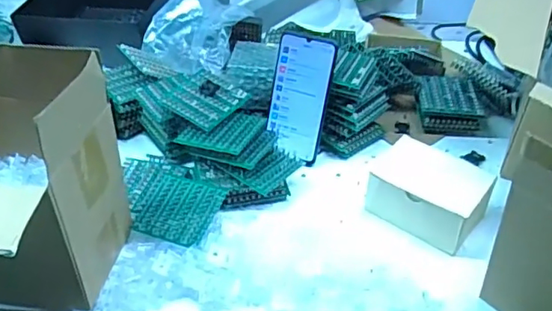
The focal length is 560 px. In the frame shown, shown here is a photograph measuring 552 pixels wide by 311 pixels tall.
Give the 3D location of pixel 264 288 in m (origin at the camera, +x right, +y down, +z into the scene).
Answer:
(-0.012, 0.137, 0.576)

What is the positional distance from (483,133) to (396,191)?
0.243m

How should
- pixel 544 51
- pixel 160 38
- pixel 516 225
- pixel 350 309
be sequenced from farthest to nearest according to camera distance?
pixel 160 38 > pixel 544 51 > pixel 350 309 > pixel 516 225

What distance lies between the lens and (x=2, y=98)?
1.882 feet

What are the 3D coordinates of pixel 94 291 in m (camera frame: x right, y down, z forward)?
(-0.187, 0.140, 0.579)

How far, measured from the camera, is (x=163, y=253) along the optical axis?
586mm

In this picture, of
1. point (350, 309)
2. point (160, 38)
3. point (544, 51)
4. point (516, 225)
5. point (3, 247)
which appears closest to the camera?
point (3, 247)

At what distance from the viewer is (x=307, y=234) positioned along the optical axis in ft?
2.052

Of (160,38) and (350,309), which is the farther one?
(160,38)

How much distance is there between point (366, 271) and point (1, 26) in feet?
2.500

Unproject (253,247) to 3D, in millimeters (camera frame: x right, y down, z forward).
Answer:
(-23, 97, 594)

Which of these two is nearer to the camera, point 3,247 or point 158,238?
point 3,247

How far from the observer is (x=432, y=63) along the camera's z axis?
0.829m

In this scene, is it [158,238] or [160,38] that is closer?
[158,238]

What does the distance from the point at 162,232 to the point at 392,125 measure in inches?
14.86

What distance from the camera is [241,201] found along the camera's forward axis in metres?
0.680

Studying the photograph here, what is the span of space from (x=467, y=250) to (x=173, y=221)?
0.341 metres

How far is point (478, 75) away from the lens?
0.826 metres

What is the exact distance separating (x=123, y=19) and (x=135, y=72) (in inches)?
14.19

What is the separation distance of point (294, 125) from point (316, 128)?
0.032m

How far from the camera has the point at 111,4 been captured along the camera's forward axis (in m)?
1.101

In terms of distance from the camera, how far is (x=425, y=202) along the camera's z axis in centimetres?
61.9

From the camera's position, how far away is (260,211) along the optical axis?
26.57 inches
